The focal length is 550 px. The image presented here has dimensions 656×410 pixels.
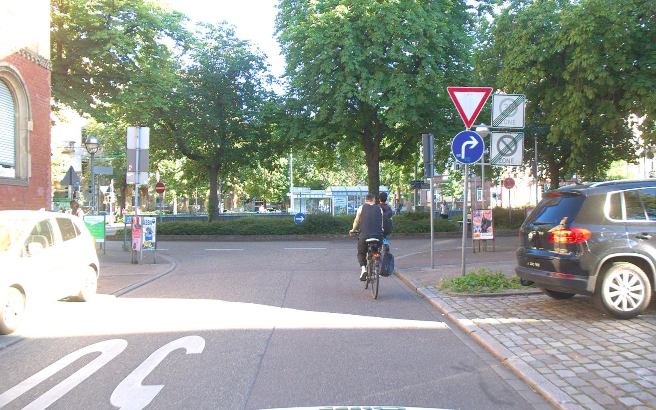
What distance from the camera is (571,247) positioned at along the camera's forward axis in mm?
6944

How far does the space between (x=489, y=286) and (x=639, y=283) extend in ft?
9.55

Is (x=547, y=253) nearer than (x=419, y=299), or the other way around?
(x=547, y=253)

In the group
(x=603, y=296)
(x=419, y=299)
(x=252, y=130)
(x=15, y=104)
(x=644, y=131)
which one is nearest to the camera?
(x=603, y=296)

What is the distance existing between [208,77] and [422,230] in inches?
486

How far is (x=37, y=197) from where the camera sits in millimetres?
14637

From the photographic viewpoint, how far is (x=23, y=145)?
14192 mm

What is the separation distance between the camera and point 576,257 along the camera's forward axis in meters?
6.86

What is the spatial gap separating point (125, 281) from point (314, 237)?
1486 cm

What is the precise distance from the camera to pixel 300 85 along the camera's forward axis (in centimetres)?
2532

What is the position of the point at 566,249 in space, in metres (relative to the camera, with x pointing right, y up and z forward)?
(2.97, -0.58, 7.04)

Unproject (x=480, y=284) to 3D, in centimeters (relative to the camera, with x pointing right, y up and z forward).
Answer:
(257, -138, 962)

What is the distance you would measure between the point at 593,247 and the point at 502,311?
58.4 inches

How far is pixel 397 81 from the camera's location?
76.8 feet

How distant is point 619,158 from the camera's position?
37723 millimetres

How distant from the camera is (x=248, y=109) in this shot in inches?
1075

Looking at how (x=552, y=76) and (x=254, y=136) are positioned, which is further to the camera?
(x=254, y=136)

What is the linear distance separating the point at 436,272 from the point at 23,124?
10997 mm

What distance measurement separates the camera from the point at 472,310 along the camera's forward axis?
7778 millimetres

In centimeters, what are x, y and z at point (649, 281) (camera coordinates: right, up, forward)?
(391, -93, 682)

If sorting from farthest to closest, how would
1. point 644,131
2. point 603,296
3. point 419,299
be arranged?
point 644,131
point 419,299
point 603,296

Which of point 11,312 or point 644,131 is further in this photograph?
point 644,131

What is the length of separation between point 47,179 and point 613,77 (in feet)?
57.9
